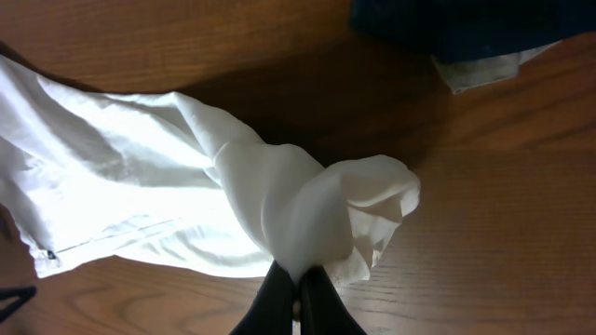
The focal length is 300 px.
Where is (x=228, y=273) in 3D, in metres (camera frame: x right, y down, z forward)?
(-0.073, 0.117, 0.331)

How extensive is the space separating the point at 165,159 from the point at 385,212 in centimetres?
23.1

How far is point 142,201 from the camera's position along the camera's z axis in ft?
1.112

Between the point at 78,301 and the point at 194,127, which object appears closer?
the point at 194,127

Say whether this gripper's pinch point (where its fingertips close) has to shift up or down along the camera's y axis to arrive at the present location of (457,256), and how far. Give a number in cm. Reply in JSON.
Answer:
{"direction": "down", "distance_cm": 4.4}

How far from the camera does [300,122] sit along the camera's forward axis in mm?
274

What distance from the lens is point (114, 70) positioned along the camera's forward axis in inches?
12.59

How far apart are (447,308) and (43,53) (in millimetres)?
506

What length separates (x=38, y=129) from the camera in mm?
358

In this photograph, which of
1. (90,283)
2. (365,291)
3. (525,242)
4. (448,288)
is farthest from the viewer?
(90,283)

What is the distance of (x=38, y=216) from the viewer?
1.316ft

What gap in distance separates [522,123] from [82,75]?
1.403ft

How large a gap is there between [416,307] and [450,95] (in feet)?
0.644

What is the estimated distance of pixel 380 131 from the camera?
0.255m

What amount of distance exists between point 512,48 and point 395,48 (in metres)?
0.079

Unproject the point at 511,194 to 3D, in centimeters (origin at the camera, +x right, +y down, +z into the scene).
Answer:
(17.2, 2.2, 23.7)

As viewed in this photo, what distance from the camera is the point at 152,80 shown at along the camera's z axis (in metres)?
0.309

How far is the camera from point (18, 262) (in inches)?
17.96

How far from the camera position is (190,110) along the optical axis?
289 mm

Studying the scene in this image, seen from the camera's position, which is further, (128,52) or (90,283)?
(90,283)

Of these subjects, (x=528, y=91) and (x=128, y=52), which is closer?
(x=528, y=91)

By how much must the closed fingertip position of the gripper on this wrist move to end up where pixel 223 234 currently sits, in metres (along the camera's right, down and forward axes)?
(-0.076, 0.039, 0.228)

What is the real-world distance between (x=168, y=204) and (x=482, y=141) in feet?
1.010

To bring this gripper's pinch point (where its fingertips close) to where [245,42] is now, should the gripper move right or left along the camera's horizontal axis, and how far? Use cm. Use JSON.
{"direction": "left", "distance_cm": 4.5}

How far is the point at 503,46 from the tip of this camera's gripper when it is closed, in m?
0.187

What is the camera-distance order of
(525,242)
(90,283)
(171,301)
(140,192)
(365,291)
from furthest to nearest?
(90,283), (171,301), (140,192), (365,291), (525,242)

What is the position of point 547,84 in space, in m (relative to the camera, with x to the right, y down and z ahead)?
(0.180, -0.059, 0.213)
